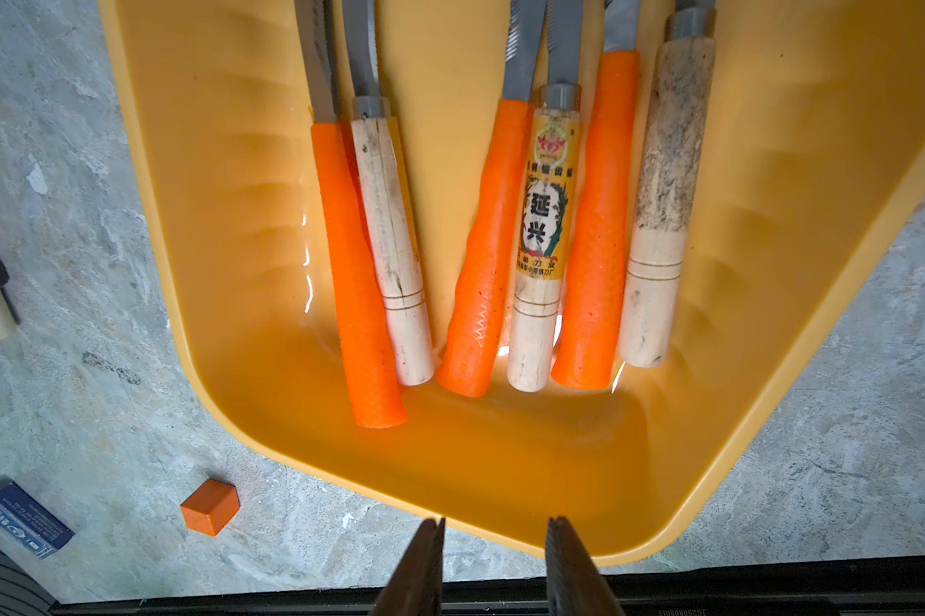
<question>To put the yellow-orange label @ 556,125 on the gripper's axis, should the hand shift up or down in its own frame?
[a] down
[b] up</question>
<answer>b</answer>
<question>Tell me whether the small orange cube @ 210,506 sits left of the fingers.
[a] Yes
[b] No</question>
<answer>a</answer>
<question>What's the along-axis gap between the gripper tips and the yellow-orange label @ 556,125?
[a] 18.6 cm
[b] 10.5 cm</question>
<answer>b</answer>
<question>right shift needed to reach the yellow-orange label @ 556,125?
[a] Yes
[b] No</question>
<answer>a</answer>
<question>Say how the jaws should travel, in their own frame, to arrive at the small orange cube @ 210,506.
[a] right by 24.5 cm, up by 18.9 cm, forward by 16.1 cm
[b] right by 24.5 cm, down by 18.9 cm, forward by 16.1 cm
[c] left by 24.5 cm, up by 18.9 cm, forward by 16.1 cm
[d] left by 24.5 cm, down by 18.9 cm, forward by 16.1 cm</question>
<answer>d</answer>
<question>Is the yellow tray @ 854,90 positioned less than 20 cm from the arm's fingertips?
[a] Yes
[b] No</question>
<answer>a</answer>
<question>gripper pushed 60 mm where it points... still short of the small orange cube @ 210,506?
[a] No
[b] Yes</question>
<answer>b</answer>
